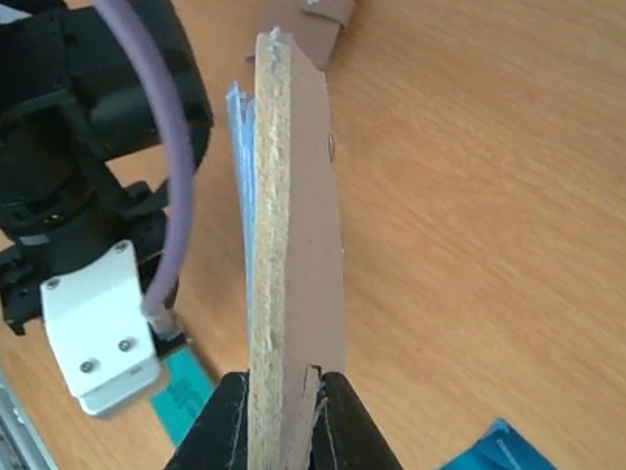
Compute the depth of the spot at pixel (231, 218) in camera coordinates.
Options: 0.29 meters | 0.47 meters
0.47 meters
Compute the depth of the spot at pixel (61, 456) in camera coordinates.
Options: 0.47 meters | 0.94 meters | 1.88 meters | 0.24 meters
0.47 meters
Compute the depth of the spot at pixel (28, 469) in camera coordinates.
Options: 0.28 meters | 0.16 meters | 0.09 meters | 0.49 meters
0.49 meters
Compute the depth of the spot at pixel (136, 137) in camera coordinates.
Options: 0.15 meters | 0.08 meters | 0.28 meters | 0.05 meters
0.28 meters
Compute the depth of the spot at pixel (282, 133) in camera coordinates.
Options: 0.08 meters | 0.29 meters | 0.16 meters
0.08 meters
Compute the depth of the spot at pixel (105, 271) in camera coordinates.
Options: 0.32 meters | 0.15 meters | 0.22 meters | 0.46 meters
0.32 meters
